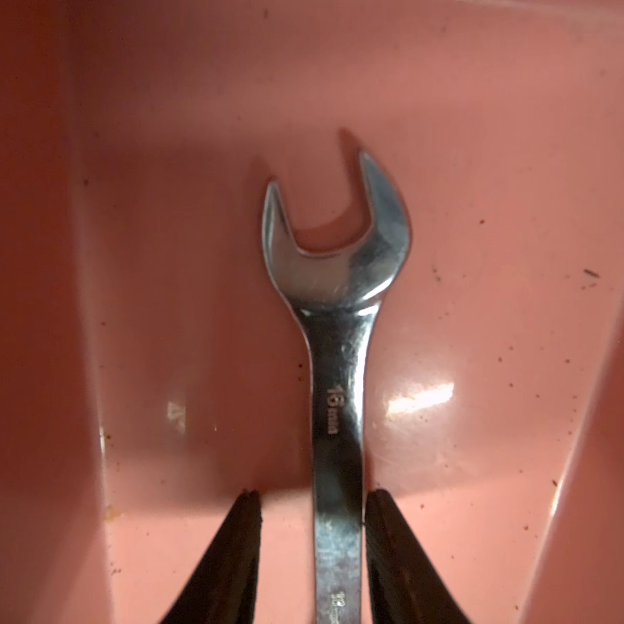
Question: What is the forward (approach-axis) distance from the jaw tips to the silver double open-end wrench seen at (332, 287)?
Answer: 0.012 metres

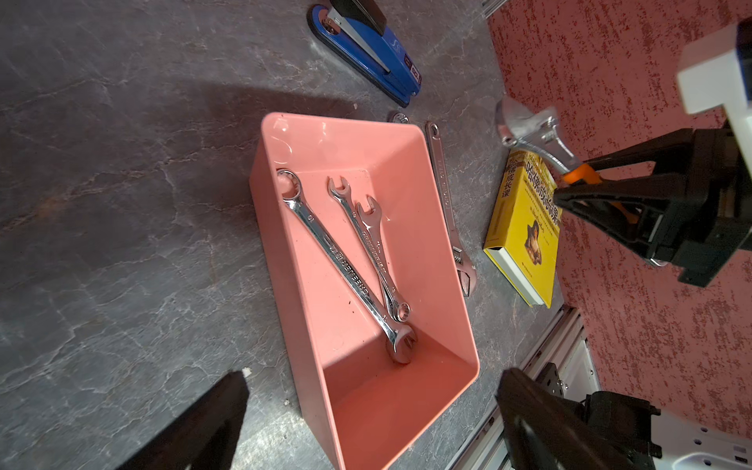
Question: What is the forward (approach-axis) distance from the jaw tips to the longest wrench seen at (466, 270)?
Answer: 0.258 metres

